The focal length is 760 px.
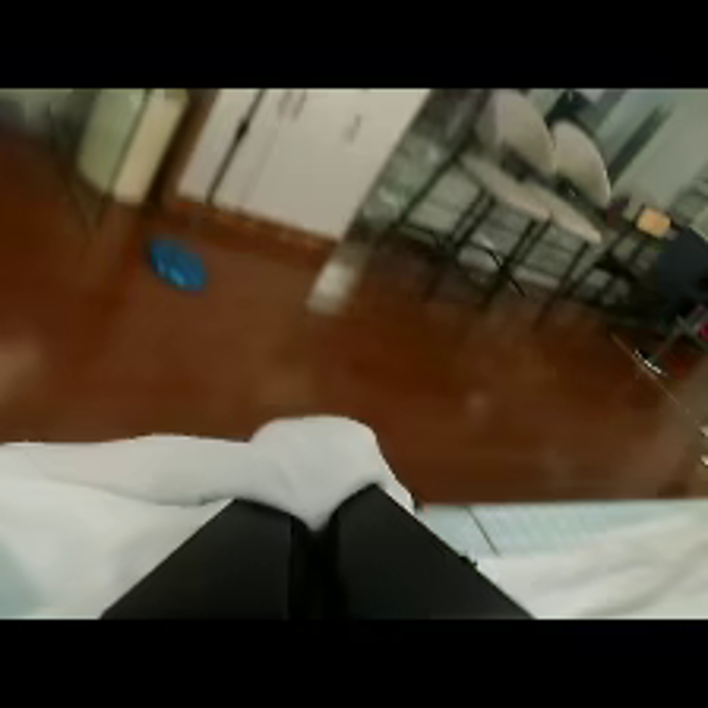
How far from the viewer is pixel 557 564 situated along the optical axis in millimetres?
1197

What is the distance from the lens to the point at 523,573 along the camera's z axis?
1.12 m

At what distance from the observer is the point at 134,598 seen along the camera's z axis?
0.317 ft

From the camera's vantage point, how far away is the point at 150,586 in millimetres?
100

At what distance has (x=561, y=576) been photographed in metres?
1.17

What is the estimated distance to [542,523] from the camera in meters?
1.29

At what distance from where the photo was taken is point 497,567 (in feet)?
3.63
